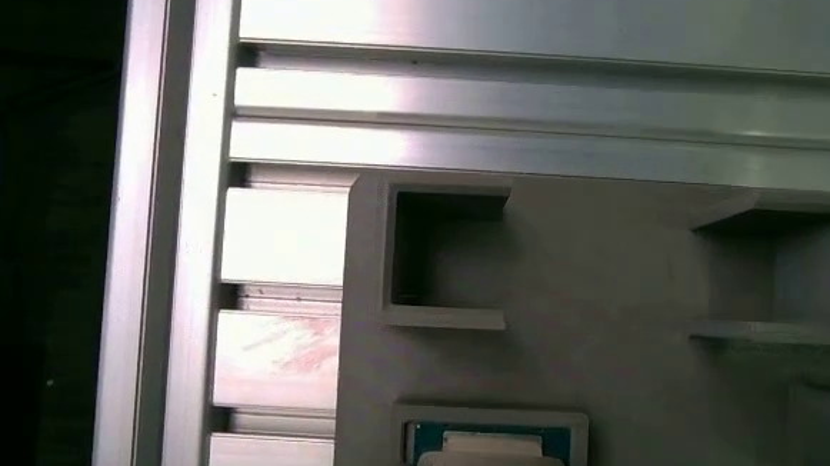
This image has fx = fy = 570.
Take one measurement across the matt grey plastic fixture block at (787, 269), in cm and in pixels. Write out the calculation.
Physical span ≈ 3.7 cm
Edges: (787, 196), (787, 342)
Span in the image = 342 − 196 = 146 px
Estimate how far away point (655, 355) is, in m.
0.176
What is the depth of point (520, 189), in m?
0.180
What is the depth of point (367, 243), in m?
0.179
